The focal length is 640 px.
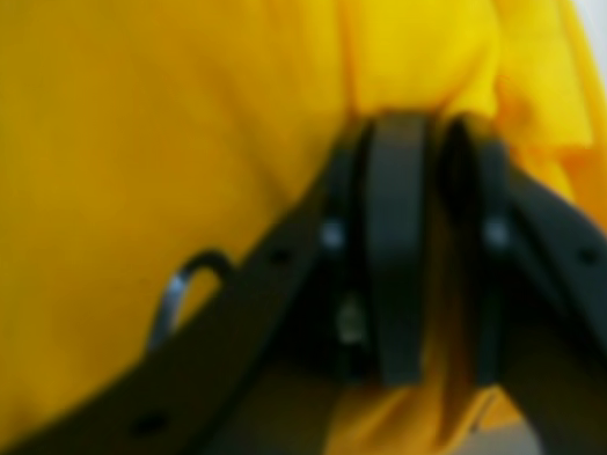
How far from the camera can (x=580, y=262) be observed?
0.245 ft

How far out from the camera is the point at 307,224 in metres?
0.09

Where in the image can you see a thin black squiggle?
(185, 286)

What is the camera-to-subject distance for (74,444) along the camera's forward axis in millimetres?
62

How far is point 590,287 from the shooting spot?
0.231 ft

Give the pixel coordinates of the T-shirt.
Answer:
(41,125)
